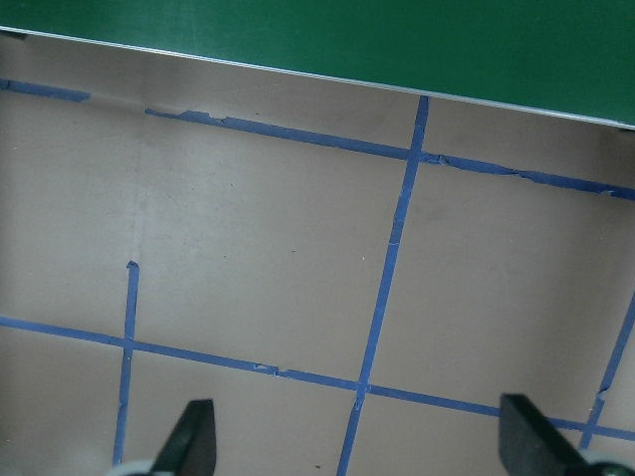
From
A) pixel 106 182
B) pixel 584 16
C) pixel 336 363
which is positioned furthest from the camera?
pixel 336 363

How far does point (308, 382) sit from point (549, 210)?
0.942ft

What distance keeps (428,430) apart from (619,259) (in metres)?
0.251

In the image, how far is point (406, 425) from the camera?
1.598 ft

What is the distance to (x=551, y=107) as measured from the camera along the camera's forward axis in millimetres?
339

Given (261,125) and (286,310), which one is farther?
(286,310)

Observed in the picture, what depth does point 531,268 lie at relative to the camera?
0.442 meters

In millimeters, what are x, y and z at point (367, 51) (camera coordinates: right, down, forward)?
(36, -135, 338)

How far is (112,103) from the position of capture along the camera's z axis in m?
0.429

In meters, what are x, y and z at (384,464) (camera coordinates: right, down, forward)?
(0.071, 0.242, 0.499)

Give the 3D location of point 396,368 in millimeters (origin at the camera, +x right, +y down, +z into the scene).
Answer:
(80, 132, 473)

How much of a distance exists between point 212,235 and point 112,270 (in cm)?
11.0

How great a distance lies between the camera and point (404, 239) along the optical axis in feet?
1.452

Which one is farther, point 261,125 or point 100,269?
point 100,269

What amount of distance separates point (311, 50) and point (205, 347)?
1.006 ft

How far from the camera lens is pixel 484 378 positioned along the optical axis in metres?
0.470

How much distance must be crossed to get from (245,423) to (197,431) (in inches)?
15.79

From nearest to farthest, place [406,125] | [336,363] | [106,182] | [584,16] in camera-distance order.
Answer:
[584,16], [406,125], [106,182], [336,363]

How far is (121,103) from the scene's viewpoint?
42.8cm

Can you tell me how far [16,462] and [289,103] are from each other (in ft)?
1.648

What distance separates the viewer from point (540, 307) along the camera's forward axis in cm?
45.0

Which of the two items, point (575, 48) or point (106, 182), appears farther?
point (106, 182)

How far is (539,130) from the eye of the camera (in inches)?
16.25
